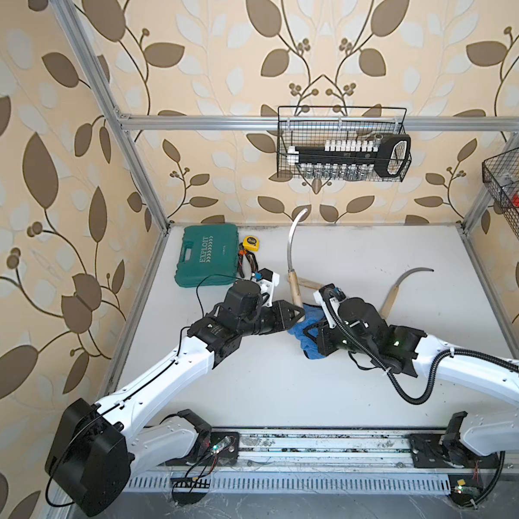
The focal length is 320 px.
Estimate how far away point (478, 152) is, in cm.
101.2
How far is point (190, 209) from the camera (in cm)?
121.0
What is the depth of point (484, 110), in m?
0.920
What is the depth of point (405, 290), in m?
1.049
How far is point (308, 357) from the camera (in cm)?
80.7
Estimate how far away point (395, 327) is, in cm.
62.7
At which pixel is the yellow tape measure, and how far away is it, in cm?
(251, 242), 114.6 cm
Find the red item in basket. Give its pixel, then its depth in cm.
(517, 201), 82.8 cm
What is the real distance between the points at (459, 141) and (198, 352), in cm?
96.5
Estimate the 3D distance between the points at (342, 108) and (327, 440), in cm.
88.8
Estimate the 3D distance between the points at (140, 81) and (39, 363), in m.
0.740
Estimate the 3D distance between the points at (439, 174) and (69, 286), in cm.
114.9
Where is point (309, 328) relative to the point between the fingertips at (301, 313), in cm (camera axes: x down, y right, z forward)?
3.0, 2.0, -2.9
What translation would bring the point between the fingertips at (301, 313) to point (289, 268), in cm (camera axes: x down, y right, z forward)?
-11.0, -2.9, 3.3
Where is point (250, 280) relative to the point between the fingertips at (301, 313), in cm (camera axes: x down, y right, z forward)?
-9.3, -10.7, -13.2
